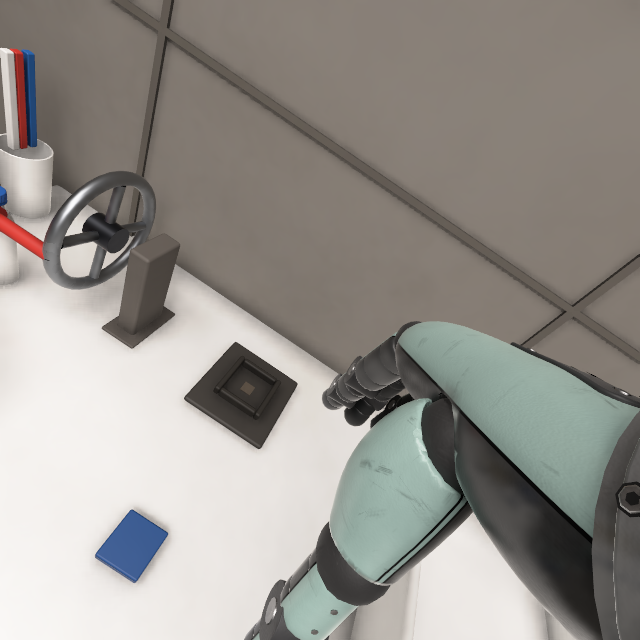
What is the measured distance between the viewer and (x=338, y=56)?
39.2 centimetres

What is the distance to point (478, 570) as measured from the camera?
0.492m

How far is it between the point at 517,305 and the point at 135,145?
580 mm

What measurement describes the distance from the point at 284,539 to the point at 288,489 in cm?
5.6

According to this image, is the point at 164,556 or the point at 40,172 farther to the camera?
the point at 40,172

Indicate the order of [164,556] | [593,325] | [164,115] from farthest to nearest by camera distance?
1. [164,115]
2. [593,325]
3. [164,556]

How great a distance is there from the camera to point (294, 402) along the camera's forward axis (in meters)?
0.551

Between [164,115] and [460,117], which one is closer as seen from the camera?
[460,117]

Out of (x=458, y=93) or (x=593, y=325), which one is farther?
(x=593, y=325)

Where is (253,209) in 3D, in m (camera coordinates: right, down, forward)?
(-0.096, -0.159, 0.523)

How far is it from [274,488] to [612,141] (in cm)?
52.1

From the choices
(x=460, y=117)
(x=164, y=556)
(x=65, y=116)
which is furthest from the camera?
(x=65, y=116)

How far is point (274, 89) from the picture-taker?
431 millimetres

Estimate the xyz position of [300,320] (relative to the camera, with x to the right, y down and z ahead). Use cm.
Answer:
(-3.2, 0.1, 60.1)

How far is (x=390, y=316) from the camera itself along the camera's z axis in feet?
1.771

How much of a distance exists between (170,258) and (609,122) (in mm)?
488

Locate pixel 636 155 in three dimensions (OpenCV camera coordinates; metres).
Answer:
(0.307, -0.160, 0.353)

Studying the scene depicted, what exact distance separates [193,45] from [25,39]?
0.898 feet

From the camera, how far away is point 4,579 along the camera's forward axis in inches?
11.71

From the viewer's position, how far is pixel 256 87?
436mm

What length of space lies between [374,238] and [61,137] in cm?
51.7

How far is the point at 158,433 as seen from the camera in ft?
1.409

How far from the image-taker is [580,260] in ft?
1.368
